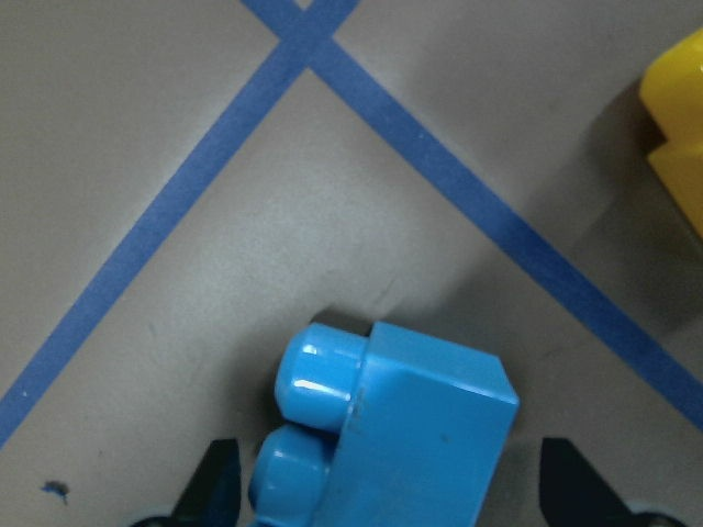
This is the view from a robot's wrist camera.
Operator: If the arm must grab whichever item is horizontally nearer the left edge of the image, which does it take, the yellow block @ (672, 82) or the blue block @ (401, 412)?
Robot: the blue block
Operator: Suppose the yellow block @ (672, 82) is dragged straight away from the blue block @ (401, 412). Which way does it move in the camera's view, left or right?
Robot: right
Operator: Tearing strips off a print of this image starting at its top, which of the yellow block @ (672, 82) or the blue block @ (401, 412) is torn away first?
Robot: the yellow block
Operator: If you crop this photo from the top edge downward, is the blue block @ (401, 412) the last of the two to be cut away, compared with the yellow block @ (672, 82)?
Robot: yes
